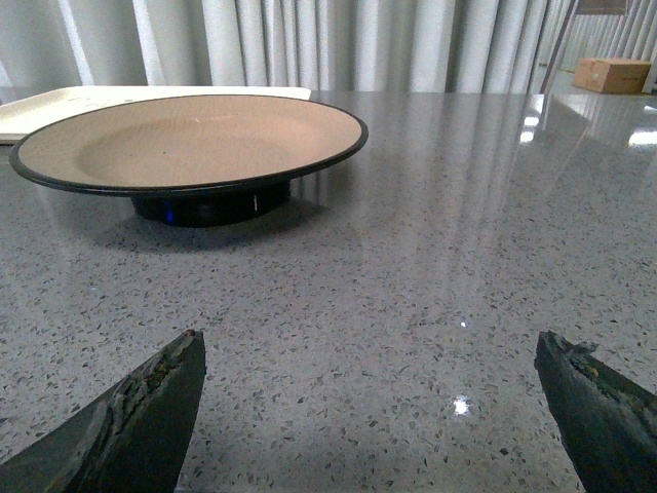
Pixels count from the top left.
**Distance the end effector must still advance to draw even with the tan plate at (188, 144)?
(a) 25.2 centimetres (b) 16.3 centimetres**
a

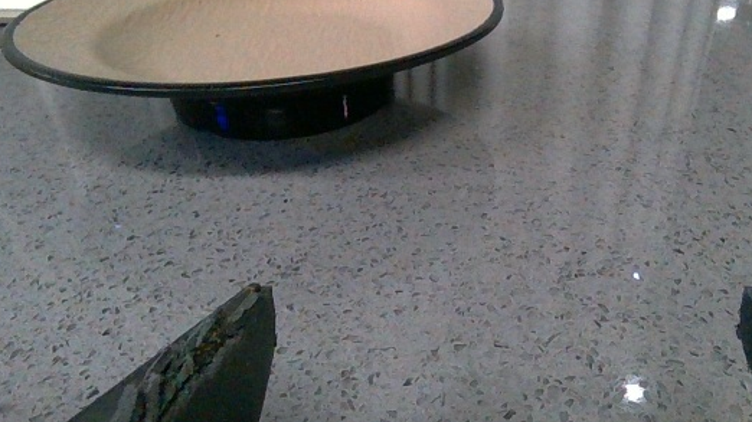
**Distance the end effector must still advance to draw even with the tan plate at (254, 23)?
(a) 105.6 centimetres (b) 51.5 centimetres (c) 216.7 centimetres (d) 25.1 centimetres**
d

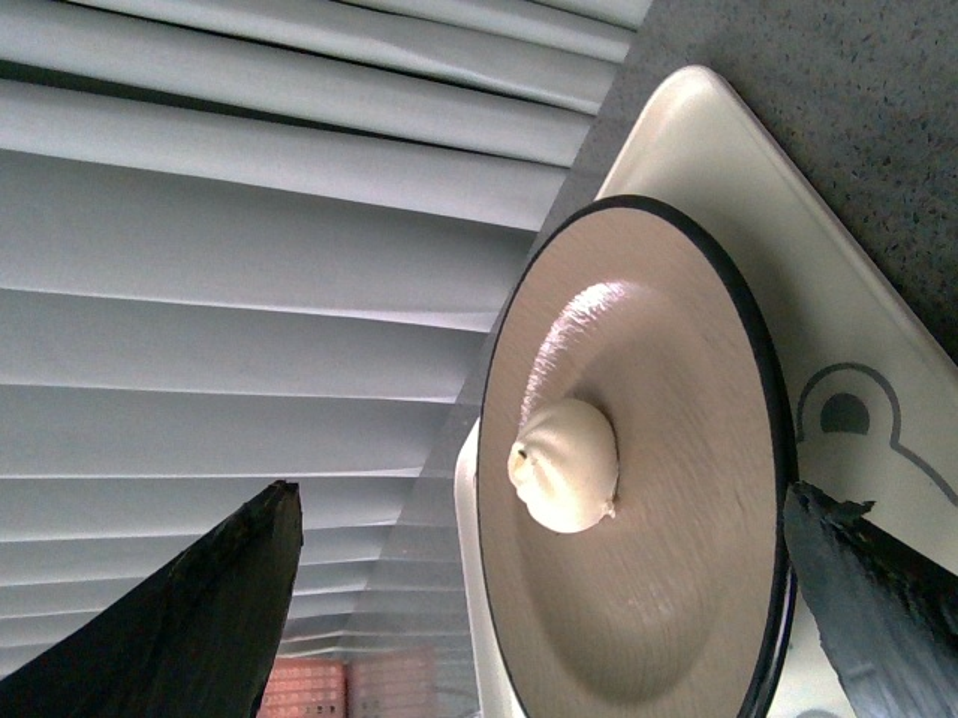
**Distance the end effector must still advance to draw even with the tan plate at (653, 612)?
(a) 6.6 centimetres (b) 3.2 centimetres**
a

